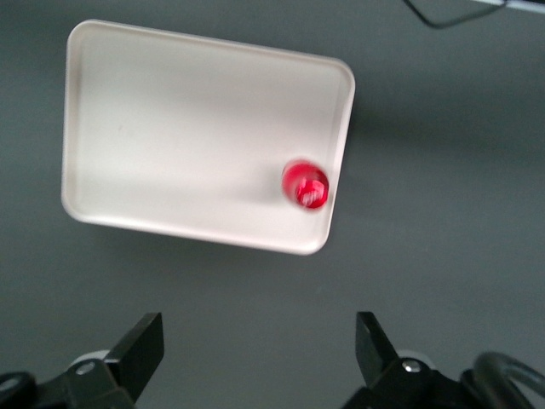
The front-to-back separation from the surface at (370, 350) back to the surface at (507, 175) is 0.352 metres.
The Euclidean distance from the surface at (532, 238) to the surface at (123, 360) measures 0.561 metres.
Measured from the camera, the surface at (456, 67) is 0.433 metres away.
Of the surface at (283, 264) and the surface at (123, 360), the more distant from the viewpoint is the surface at (283, 264).
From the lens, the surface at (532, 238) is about 0.474 metres away.
